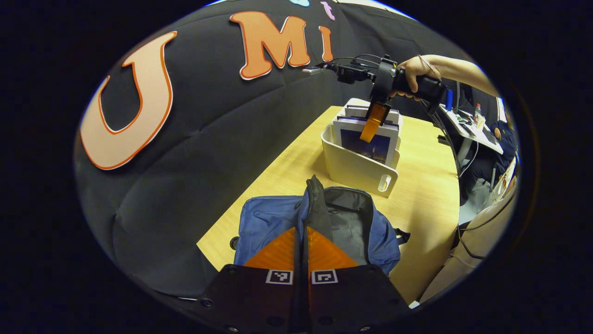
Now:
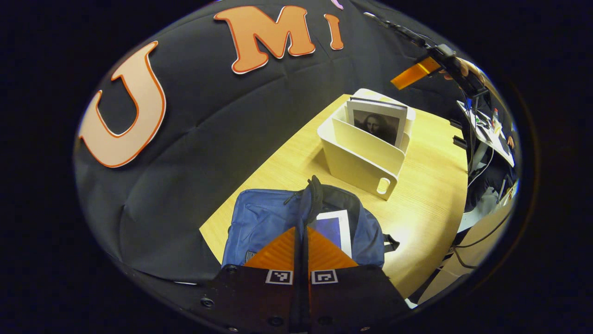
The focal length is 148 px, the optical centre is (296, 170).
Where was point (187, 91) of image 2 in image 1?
[195, 91]
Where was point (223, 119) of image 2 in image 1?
[227, 125]
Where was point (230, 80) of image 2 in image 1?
[237, 85]
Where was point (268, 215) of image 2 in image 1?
[280, 222]
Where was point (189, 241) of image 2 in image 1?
[187, 256]
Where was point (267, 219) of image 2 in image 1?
[279, 225]
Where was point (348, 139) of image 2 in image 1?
hidden
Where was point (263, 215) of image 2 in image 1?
[274, 222]
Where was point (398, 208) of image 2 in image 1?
[400, 204]
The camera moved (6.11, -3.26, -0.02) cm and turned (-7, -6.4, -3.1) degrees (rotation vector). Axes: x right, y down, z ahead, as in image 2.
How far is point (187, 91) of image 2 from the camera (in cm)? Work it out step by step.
In image 1: (195, 91)
Lens distortion: too large to triangulate
Depth ≈ 22.0 cm
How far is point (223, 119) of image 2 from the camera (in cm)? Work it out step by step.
In image 1: (227, 125)
Lens distortion: too large to triangulate
Depth ≈ 34.9 cm
